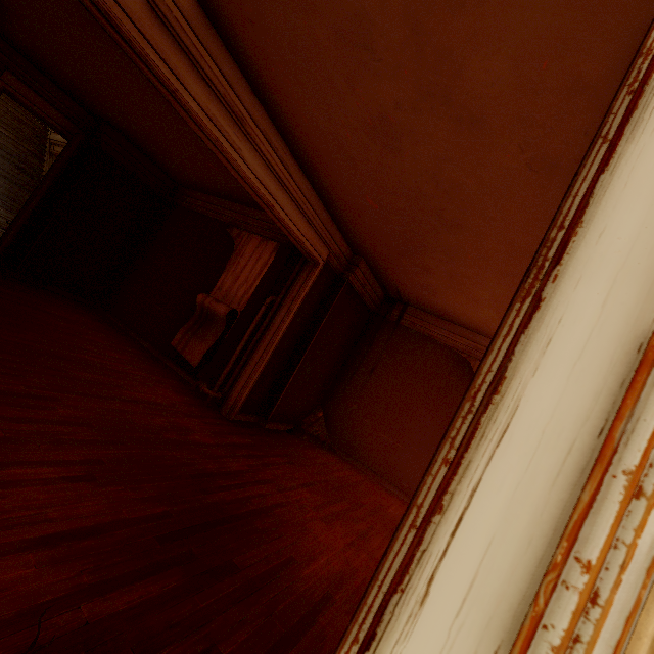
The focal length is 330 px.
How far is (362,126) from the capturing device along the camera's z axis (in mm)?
3248

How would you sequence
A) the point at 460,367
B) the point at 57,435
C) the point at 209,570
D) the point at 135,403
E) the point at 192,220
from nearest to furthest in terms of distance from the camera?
the point at 209,570 < the point at 57,435 < the point at 135,403 < the point at 460,367 < the point at 192,220

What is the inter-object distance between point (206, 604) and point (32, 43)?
836 centimetres

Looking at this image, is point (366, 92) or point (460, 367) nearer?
point (366, 92)

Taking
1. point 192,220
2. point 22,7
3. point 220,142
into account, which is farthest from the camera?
point 192,220

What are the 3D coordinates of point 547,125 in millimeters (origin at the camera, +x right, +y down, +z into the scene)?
(1555, -1425, 2309)

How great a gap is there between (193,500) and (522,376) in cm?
316

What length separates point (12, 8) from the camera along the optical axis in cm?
470

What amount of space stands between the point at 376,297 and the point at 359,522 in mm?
4818

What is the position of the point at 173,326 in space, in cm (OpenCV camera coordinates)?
(-337, -1, 716)

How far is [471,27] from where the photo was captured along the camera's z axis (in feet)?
6.57

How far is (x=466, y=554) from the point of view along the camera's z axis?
1.57 ft

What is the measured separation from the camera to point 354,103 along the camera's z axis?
304cm

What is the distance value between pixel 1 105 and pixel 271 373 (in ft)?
48.5

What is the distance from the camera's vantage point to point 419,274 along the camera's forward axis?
5867 mm

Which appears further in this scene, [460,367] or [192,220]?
[192,220]

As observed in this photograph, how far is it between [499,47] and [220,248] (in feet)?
20.9

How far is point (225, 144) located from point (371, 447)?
6308 millimetres

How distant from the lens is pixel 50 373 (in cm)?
371

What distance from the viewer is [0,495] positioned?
6.37ft

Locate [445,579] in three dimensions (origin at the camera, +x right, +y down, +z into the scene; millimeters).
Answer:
(174, 374, 483)

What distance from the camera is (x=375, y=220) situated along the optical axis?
4.88m

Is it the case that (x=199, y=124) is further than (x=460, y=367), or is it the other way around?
(x=460, y=367)
